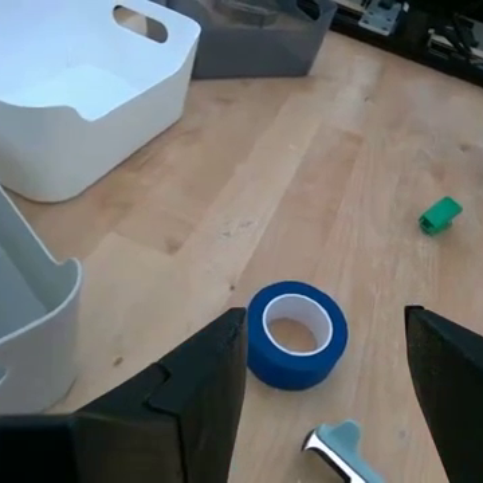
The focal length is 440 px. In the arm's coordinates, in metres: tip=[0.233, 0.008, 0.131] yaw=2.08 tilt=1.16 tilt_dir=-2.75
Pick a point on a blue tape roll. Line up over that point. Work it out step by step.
Blue tape roll: pixel (297, 333)
Going straight down, the gripper lands: below the picture
Offset right in the picture ≈ 0.034 m
Offset up in the picture ≈ 0.091 m
Picture right, in the arm's axes = (cos(yaw), sin(yaw)) = (cos(2.08), sin(2.08)) = (-0.487, 0.873)
Picture up, in the arm's axes = (-sin(yaw), cos(yaw)) = (-0.873, -0.487)
Move = offset right · picture right + offset up · picture up = 0.034 · (-0.487, 0.873) + 0.091 · (-0.873, -0.487) = (-0.096, -0.015) m
Goal = tip + move = (0.233, 0.008) + (-0.096, -0.015) = (0.137, -0.007) m
Length of the move = √((-0.096)² + (-0.015)²) = 0.097 m
Lined up already (within 0.02 m)? 0.097 ≥ 0.02, so no
